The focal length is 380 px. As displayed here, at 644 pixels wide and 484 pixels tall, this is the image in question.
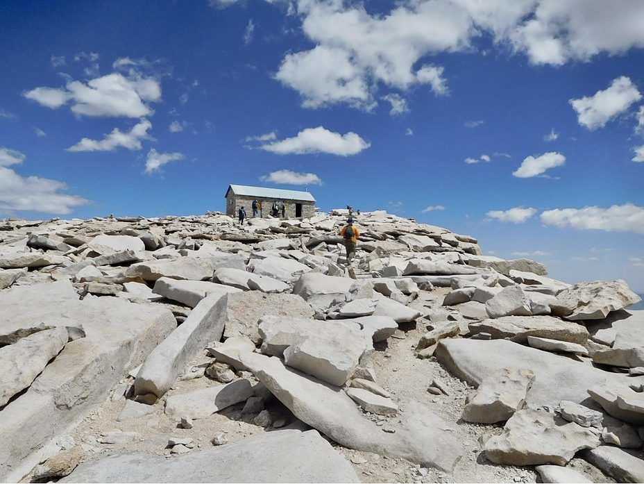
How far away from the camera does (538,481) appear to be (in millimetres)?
2197

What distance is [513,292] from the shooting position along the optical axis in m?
4.81

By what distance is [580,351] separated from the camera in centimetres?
365

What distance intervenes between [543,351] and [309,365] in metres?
2.39

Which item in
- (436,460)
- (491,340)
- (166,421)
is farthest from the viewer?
(491,340)

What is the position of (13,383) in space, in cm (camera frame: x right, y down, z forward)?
(-202, 93, 246)

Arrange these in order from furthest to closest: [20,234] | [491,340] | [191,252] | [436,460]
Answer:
[20,234]
[191,252]
[491,340]
[436,460]

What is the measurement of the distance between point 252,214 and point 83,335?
2736 centimetres

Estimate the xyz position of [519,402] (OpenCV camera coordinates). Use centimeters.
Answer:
(147, 119, 279)

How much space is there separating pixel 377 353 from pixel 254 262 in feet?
14.4

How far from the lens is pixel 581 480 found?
213 cm

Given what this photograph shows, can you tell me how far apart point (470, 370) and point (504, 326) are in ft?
3.06

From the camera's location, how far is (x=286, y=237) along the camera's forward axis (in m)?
15.4

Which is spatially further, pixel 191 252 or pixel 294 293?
pixel 191 252

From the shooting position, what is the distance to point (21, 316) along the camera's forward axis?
139 inches

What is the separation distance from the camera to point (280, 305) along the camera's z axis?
4.75 m

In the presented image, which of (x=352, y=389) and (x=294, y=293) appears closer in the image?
(x=352, y=389)

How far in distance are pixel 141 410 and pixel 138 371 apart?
0.48 metres

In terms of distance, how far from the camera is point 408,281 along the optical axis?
20.8 feet

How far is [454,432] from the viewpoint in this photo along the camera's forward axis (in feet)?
8.89

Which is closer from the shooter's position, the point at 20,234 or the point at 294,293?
the point at 294,293

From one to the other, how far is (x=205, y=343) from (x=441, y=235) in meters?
15.1

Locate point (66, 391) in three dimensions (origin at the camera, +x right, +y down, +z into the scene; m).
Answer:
(-1.78, 1.04, 2.62)
